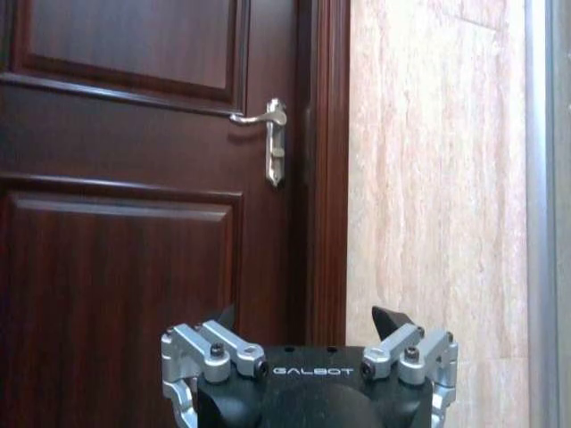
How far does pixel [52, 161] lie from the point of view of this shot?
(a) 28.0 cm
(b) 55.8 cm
(b)
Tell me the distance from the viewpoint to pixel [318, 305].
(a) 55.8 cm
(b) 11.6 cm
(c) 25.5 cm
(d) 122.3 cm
(a)
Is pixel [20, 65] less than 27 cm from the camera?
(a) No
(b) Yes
(a)
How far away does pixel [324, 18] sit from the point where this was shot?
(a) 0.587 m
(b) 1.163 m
(a)
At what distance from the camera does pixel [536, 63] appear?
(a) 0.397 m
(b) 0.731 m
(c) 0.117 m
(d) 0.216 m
(b)
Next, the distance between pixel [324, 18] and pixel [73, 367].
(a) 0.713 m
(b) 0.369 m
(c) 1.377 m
(a)
